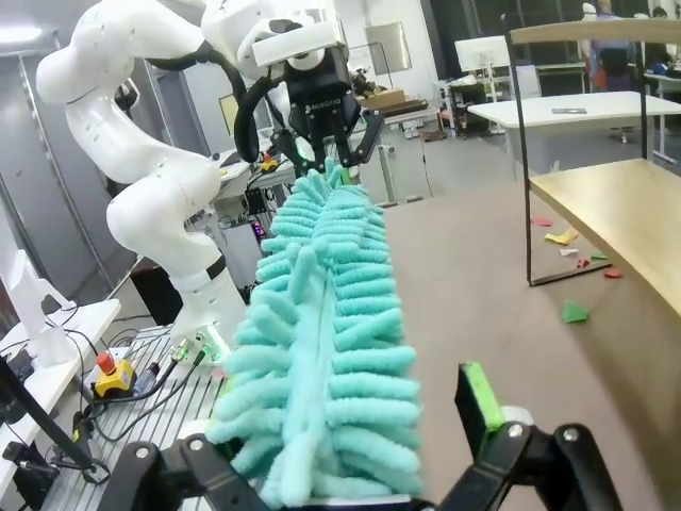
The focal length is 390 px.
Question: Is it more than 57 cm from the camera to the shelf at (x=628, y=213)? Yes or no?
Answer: no

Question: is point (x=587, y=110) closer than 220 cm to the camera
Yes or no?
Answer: yes

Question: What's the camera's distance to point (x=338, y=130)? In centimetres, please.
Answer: approx. 40.0 cm

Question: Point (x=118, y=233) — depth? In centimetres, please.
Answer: approx. 56.8 cm

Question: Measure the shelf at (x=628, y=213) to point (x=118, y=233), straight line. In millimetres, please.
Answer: approx. 709 mm

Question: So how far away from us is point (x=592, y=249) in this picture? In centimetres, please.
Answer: approx. 53.2 cm

